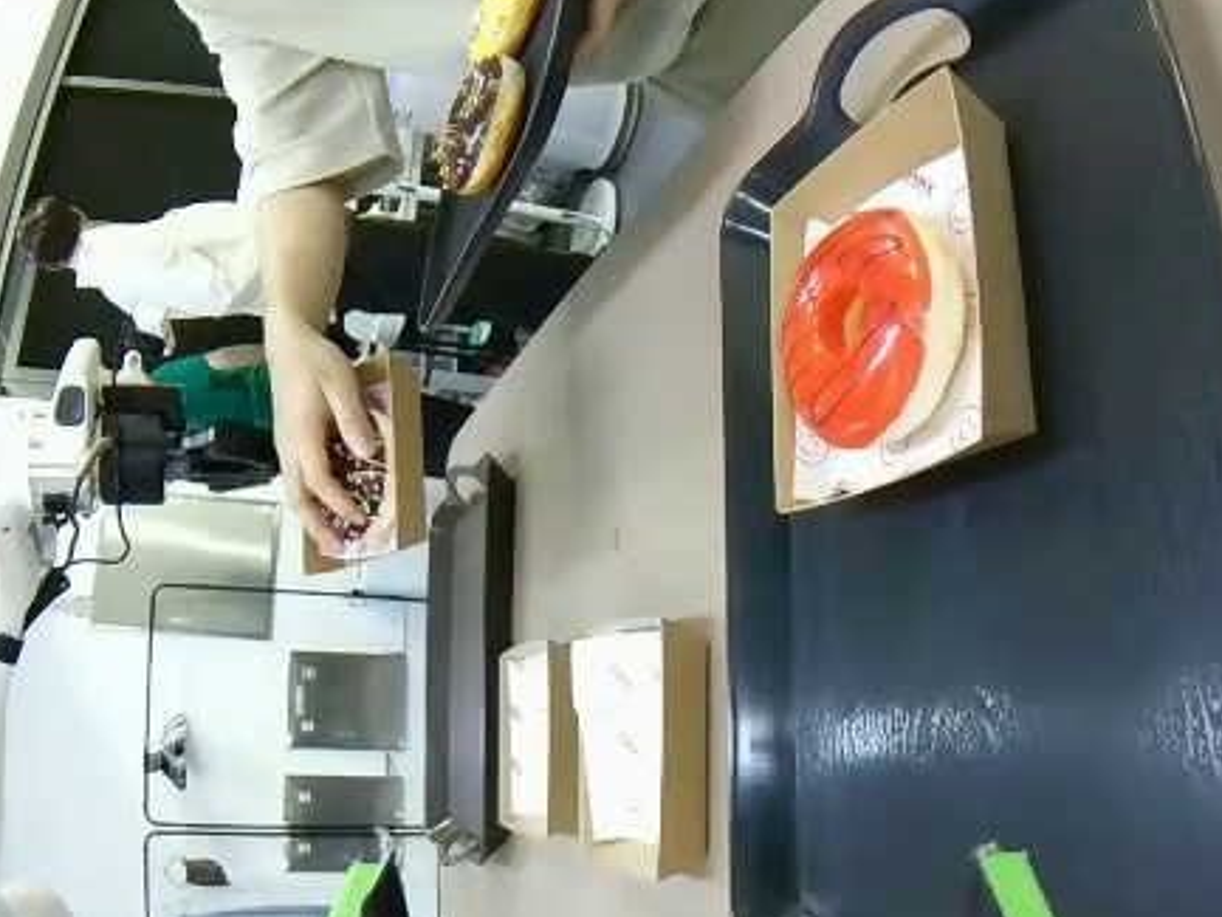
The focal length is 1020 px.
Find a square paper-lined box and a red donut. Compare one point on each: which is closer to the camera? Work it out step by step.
Square paper-lined box: at (537, 735), depth ≈ 77.4 cm
Red donut: at (870, 345), depth ≈ 36.2 cm
Depths: 36.2 < 77.4
Answer: red donut
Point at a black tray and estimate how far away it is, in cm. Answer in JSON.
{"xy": [1020, 644], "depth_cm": 33.0}
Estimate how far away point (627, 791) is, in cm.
62.1
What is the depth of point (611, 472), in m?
0.702
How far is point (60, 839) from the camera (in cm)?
357.0
